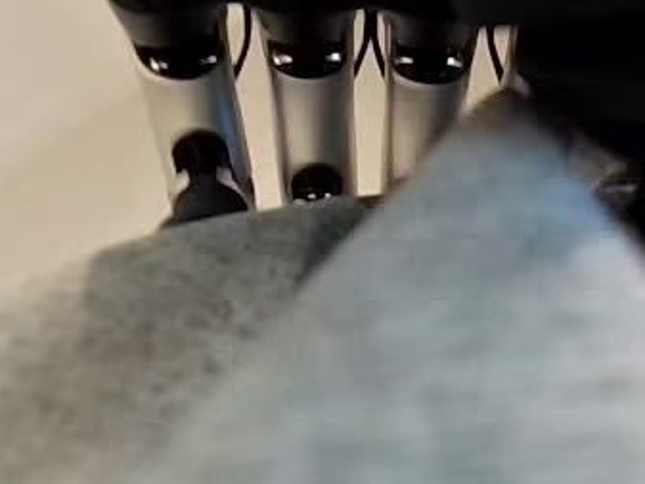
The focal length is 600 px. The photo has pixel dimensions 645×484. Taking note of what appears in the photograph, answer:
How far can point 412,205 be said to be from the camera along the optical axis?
0.232 feet

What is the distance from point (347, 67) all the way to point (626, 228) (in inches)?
2.70

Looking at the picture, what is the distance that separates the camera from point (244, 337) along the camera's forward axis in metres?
0.07

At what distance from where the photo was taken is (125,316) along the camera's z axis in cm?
7.1

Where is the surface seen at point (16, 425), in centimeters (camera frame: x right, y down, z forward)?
(-3.1, 1.9, 6.3)

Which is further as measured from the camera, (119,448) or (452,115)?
(452,115)

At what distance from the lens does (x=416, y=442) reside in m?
0.05

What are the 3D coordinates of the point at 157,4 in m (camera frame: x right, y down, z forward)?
(-0.020, -0.029, 0.081)

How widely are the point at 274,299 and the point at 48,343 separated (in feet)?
0.08

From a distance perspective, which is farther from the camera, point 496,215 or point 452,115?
point 452,115

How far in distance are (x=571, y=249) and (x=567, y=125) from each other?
0.02m

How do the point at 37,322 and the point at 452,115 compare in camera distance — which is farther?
the point at 452,115

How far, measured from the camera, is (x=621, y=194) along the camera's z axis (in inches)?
2.78

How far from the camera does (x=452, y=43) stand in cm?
10.5

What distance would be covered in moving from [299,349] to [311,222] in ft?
0.06

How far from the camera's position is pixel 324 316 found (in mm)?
64

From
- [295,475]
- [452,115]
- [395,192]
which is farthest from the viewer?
[452,115]

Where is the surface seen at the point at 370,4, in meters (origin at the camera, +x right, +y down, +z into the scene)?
(0.006, -0.027, 0.072)

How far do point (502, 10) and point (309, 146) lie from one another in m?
0.07

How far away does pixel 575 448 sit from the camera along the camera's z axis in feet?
0.16

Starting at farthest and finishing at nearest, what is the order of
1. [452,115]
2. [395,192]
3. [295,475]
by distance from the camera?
[452,115] → [395,192] → [295,475]

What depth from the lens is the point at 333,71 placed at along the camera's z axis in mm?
118

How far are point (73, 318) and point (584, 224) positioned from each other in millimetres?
59
